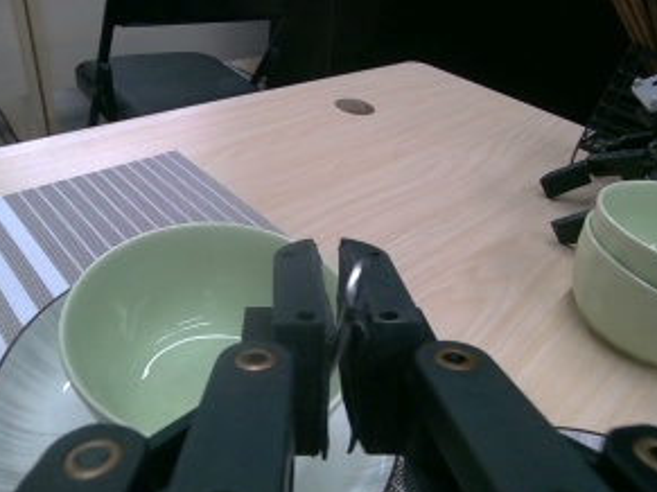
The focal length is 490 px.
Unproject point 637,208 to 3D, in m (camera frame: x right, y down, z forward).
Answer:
(0.214, -0.026, 0.361)

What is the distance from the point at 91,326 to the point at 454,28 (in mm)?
1356

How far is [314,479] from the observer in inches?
8.55

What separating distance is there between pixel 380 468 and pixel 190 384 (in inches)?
3.78

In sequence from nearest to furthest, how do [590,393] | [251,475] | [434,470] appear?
[251,475]
[434,470]
[590,393]

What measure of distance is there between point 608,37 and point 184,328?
1154mm

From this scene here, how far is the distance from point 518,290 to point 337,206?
15.3 centimetres

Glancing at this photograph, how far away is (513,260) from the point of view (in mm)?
399

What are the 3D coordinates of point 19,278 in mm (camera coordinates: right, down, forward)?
(-192, 20, 285)

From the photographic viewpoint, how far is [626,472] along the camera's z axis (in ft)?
0.180

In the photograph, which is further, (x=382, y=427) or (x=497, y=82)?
(x=497, y=82)

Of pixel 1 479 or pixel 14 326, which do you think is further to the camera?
pixel 14 326

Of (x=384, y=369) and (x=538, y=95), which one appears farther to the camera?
(x=538, y=95)

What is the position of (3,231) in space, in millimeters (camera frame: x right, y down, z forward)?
(-223, -10, 314)

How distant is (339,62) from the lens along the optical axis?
1.684 meters

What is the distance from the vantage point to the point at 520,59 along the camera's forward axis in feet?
4.015

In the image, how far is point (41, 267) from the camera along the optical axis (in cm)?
29.6

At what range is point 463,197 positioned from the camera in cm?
46.6

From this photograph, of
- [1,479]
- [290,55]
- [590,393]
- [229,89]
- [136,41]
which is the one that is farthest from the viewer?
[290,55]

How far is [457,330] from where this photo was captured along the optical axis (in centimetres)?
32.3

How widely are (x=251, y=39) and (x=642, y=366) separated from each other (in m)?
1.860

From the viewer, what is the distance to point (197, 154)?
443mm

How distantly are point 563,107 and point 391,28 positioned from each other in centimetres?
56.6
